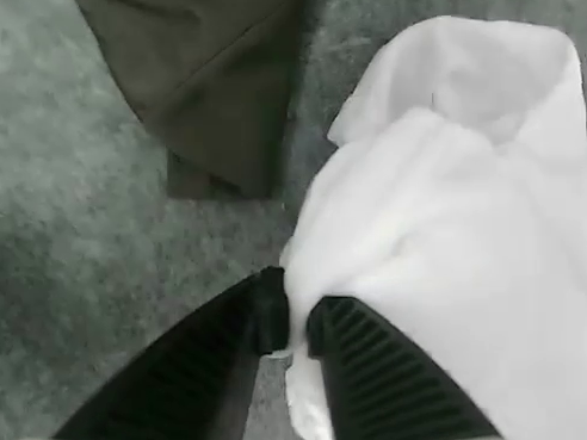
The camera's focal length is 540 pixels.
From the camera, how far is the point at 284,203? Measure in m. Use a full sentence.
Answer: From the viewpoint of this photo, the point at 284,203 is 0.230 metres away.
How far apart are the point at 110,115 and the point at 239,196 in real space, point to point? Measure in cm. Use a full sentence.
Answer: The straight-line distance between the point at 110,115 and the point at 239,196 is 6.0 centimetres.
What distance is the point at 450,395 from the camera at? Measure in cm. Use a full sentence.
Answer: The camera is separated from the point at 450,395 by 9.1 centimetres.
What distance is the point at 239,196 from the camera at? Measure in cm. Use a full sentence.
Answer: The point at 239,196 sits 22.8 centimetres from the camera.
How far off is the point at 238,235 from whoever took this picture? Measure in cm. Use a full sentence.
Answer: The estimated depth of the point at 238,235 from the camera is 23.2 centimetres.
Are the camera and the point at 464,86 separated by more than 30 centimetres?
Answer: No.
